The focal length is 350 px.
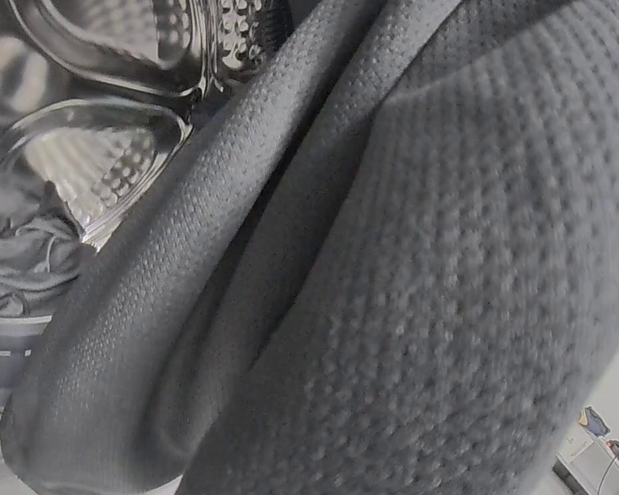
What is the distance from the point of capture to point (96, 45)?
322 mm

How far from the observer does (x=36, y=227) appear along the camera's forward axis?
14.51 inches

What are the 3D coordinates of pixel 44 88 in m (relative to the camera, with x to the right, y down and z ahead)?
(-0.265, -0.191, 0.298)

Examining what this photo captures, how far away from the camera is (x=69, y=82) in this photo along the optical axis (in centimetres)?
31.7

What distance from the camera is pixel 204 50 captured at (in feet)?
1.437

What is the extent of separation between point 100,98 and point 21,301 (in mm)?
266

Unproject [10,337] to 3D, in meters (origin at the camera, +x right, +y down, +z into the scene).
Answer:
(-0.203, 0.053, 0.174)

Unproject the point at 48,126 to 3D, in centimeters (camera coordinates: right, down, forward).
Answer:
(-28.3, -15.7, 32.6)

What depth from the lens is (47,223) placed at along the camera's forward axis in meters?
0.381

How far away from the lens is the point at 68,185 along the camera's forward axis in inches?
15.60

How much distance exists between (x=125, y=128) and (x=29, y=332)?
31.9 cm

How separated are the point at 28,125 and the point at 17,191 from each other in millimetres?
92

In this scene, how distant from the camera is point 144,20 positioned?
357 mm

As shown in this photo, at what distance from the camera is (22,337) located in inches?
7.19

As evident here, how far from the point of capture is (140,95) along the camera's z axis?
1.322 ft

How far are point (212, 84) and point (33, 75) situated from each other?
0.771 feet
